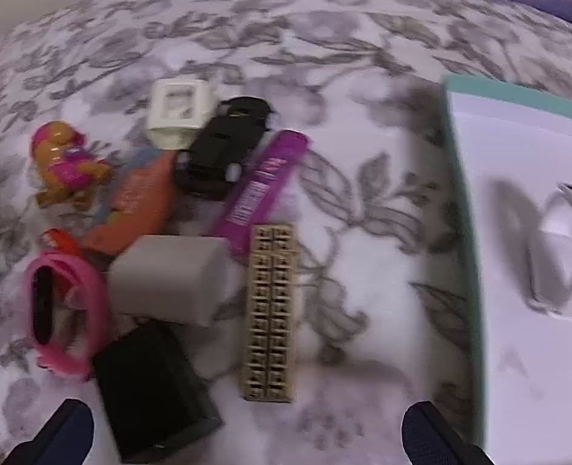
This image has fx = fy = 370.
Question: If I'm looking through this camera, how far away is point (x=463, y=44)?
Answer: Around 26.5 centimetres.

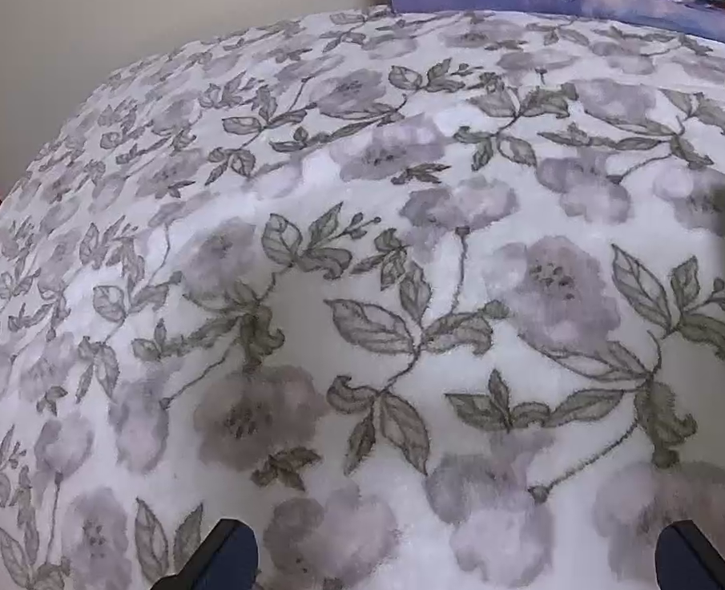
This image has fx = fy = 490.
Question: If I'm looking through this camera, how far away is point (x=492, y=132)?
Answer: Around 32.1 centimetres.

